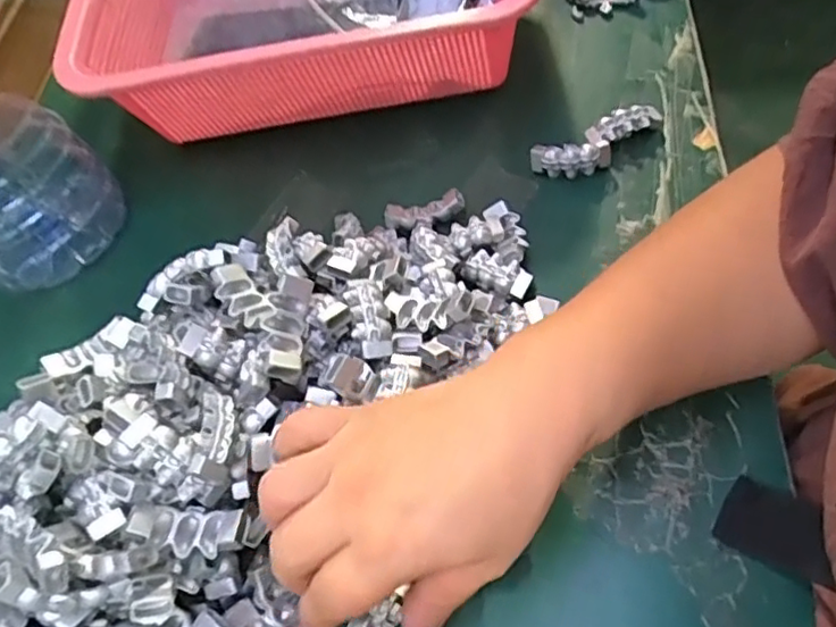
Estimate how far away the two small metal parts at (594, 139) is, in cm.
42.6
